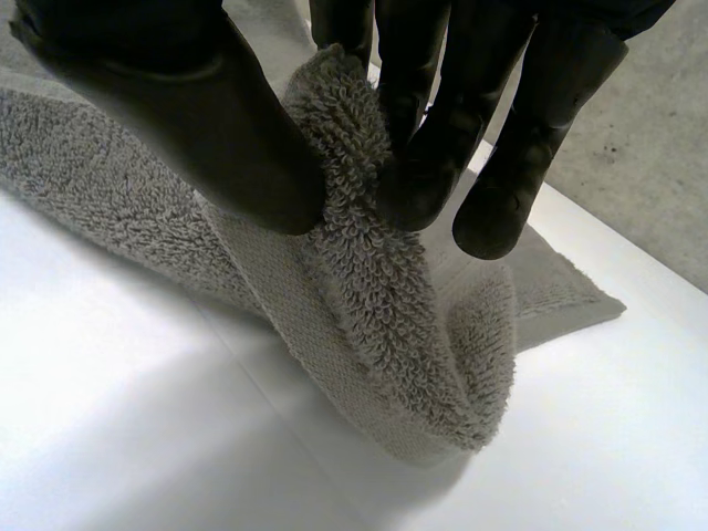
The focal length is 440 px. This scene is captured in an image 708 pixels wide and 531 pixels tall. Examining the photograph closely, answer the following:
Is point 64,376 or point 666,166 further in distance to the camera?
point 666,166

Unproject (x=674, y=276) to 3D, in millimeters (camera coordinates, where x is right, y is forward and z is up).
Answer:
(379, 504, -17)

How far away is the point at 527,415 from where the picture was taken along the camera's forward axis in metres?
0.241

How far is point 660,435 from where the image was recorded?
0.905ft

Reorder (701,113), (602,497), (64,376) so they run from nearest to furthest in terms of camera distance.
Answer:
(64,376) → (602,497) → (701,113)

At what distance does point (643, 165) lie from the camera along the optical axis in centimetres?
52.2

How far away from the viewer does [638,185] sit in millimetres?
529

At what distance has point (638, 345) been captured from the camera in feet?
1.161

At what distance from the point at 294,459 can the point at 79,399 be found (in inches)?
3.05

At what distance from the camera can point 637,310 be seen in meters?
0.405

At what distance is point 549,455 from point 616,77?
1.601 ft

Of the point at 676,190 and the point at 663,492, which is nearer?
the point at 663,492

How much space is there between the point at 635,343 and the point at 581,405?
129 millimetres

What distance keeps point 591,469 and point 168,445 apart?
214 millimetres

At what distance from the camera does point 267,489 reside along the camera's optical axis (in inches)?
5.84

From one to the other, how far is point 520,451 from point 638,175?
1.489 ft

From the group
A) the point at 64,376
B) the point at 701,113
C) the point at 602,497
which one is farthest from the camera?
the point at 701,113

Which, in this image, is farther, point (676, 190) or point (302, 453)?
point (676, 190)

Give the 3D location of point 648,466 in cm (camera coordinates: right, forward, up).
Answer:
(17.4, 25.1, -11.9)

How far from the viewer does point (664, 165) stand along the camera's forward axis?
50.8 centimetres

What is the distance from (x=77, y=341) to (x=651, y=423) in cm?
32.9

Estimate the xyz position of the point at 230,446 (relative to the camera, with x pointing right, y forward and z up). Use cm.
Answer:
(-4.2, 15.4, -6.5)

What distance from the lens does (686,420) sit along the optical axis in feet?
0.977
